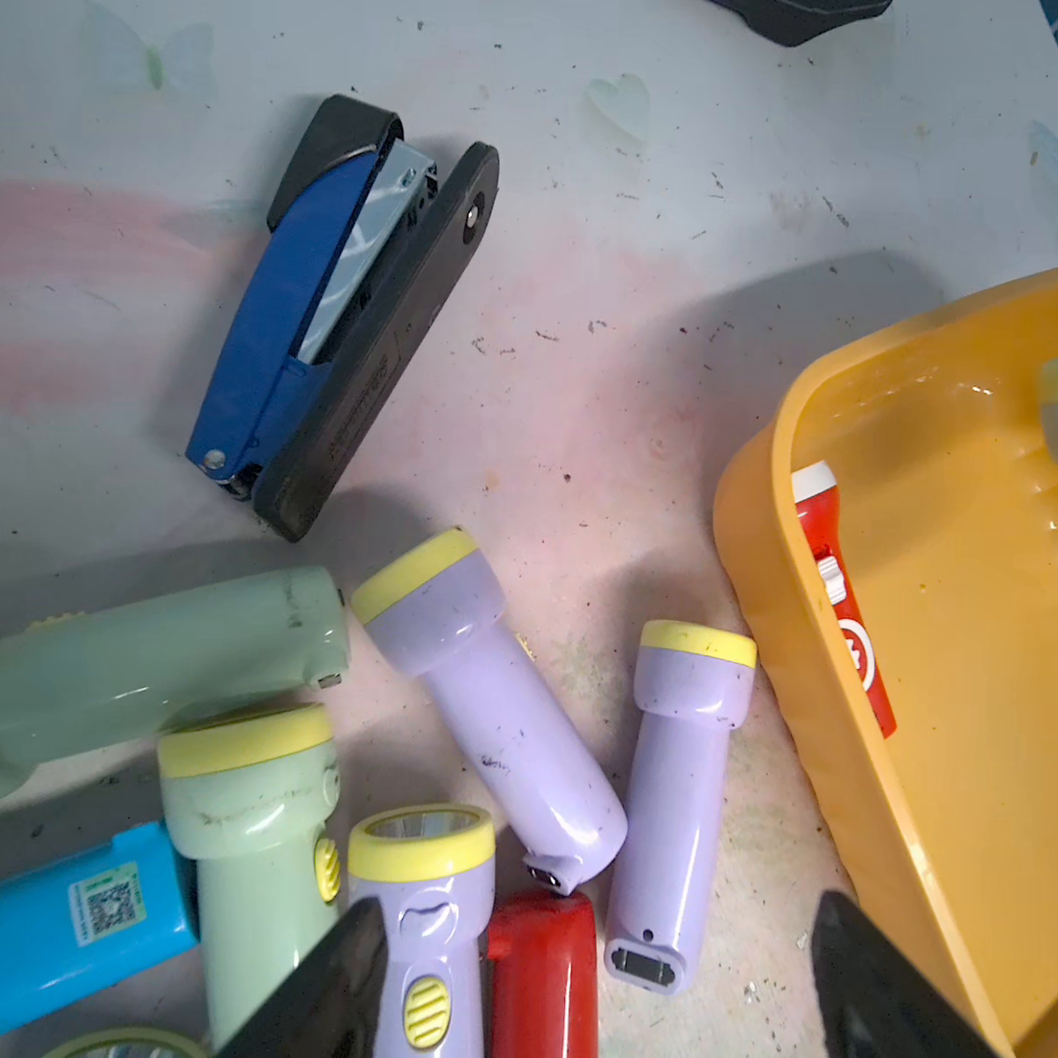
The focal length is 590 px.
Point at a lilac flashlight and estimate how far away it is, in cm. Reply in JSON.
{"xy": [691, 663], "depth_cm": 21.6}
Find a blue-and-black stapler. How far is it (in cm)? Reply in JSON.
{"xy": [380, 229], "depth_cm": 21.5}
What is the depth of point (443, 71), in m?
0.260
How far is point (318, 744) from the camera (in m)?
0.177
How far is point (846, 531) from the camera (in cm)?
29.8
